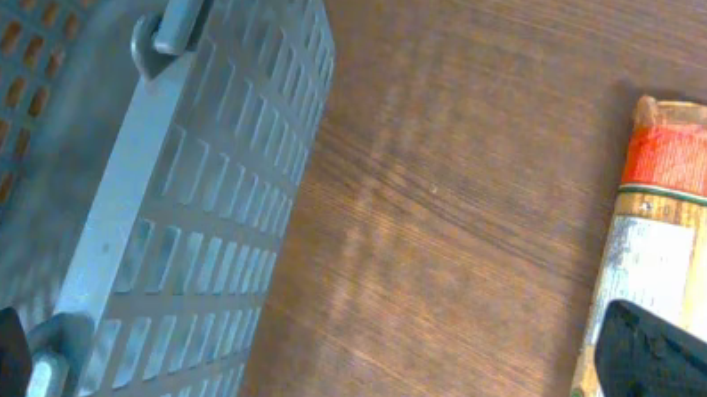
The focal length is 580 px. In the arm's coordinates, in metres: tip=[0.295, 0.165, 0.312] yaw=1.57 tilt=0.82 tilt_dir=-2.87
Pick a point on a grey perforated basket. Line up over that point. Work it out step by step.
Grey perforated basket: pixel (40, 50)
Going straight down, the gripper lands at: (445, 331)
Error right in the image ≈ -0.293 m
Error up in the image ≈ 0.206 m
Image right, in the arm's axes = (cos(yaw), sin(yaw)) = (cos(1.57), sin(1.57)) = (0.001, 1.000)
Image up, in the arm's axes = (-sin(yaw), cos(yaw)) = (-1.000, 0.001)
Move = error right × image right + error up × image up = -0.293 × (0.001, 1.000) + 0.206 × (-1.000, 0.001) = (-0.206, -0.293) m
New position = tip + move = (0.295, 0.165) + (-0.206, -0.293) = (0.089, -0.128) m
Distance to move = √((-0.206)² + (-0.293)²) = 0.358 m
Lined up to begin with (within 0.02 m)? 0.358 ≥ 0.02, so no
